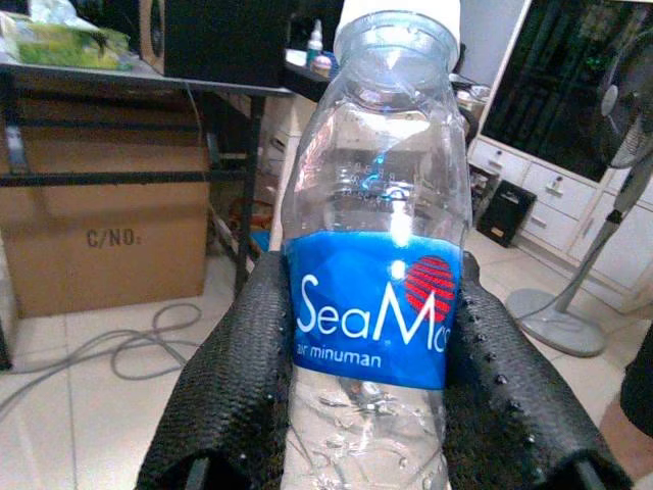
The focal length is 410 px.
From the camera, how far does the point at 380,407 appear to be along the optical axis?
6.8 centimetres

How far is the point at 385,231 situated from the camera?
6.9cm

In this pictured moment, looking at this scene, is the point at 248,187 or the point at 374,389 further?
the point at 248,187

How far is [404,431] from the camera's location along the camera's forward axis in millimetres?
68

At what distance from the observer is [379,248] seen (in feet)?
0.22

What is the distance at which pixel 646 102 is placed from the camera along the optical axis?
46.91 inches

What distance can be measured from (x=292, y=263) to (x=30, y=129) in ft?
3.27

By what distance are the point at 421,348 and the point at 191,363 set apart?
0.04 meters

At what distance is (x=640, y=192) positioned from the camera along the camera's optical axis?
1.30 meters

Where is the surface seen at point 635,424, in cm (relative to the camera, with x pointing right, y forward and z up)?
(53.4, 71.4, -31.8)

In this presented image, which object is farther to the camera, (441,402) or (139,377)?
(139,377)

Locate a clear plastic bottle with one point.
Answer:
(377, 255)

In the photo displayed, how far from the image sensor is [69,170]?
3.089 feet

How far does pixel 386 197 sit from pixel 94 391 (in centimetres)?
110.3

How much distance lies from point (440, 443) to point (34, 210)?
44.68 inches

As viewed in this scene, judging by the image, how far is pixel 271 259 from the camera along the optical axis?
8.5 cm

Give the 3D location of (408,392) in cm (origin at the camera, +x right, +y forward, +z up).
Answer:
(1.3, 6.8, -2.5)

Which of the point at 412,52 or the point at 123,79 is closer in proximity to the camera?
the point at 412,52
